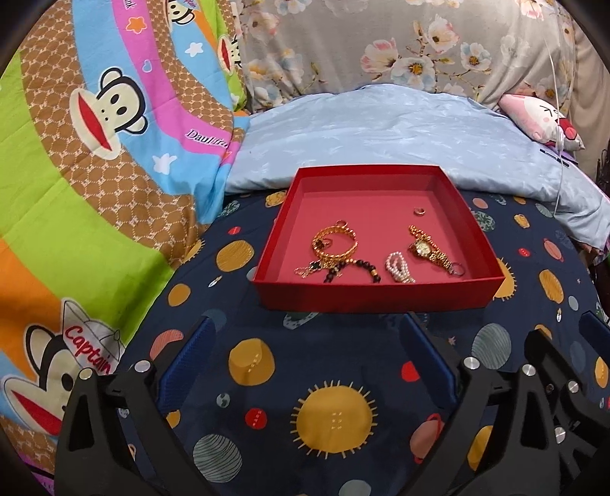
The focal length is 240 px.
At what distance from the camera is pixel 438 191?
331 mm

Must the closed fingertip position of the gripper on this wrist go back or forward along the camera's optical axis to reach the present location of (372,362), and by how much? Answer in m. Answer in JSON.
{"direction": "forward", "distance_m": 0.052}

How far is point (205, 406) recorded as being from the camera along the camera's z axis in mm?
165

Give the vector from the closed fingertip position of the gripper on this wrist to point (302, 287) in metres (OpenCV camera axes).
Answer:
(-0.002, -0.001, 0.070)

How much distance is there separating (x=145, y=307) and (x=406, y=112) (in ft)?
2.895

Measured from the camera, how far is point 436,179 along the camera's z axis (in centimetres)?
33.5

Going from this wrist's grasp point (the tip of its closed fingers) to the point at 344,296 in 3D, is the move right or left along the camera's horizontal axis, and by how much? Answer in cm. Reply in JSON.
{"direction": "right", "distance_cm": 3.5}

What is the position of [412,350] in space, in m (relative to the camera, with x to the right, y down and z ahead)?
(0.050, 0.048, 0.095)

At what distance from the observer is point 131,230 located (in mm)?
283

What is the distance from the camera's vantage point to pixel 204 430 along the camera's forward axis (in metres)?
0.147

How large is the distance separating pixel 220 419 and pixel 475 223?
1.087 feet

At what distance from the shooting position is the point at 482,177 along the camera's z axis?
0.322 meters

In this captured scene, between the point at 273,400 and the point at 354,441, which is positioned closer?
the point at 354,441

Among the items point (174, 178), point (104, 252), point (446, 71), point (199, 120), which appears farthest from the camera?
point (446, 71)

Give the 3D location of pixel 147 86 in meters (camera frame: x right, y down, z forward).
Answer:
(-0.366, -0.375, 0.354)

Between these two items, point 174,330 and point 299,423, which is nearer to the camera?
point 299,423

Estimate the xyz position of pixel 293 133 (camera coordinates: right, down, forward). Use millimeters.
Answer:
(-31, -300, 566)

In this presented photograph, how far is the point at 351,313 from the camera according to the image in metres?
0.218

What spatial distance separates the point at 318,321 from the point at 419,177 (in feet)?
0.944

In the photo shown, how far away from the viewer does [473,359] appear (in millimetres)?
64

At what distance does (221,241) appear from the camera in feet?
1.137

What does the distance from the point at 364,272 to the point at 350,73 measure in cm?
102.7

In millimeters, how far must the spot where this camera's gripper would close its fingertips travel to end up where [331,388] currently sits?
96

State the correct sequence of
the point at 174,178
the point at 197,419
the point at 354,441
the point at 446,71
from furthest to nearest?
the point at 446,71 > the point at 174,178 > the point at 197,419 > the point at 354,441

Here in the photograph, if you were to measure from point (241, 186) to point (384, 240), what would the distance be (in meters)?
0.277

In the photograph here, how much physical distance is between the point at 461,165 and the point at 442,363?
0.424 meters

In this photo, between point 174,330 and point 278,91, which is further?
point 278,91
